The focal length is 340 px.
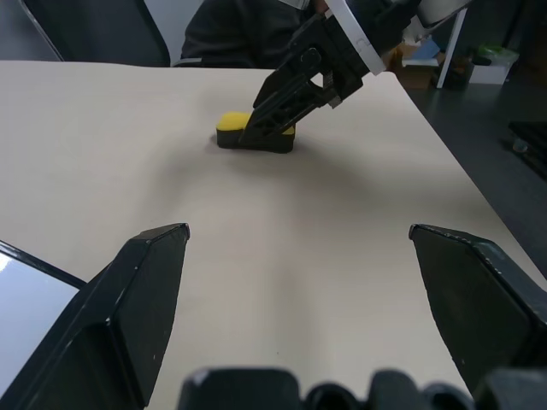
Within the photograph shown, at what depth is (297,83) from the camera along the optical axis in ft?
0.763

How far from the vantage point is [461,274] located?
0.253 feet

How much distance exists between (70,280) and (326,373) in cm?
12.5

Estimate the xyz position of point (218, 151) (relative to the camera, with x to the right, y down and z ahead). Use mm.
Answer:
(-49, -49, 300)

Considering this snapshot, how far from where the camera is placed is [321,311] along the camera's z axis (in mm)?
179

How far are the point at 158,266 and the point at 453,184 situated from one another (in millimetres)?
274

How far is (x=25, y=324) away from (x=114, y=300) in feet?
0.338

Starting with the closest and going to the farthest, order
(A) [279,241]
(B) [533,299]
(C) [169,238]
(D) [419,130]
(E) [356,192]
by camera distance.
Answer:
(B) [533,299] → (C) [169,238] → (A) [279,241] → (E) [356,192] → (D) [419,130]

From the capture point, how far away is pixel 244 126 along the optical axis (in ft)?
0.923

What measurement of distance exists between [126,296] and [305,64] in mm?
203

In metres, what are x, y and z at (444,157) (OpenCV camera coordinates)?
(0.162, -0.046, 0.317)

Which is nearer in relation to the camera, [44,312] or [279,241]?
[44,312]

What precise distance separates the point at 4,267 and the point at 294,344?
131 mm

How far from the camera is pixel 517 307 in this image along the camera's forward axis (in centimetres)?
6.1

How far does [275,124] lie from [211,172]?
0.212ft

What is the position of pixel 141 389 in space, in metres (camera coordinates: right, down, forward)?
(-0.026, 0.037, 0.066)

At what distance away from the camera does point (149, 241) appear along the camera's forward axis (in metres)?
0.076

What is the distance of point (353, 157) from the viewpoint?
30.5cm

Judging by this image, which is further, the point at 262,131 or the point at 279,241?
the point at 262,131

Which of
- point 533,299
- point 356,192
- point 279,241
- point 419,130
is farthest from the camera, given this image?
point 419,130

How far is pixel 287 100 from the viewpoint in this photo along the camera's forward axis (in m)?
0.241

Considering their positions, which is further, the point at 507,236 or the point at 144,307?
the point at 507,236

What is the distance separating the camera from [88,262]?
7.66 inches
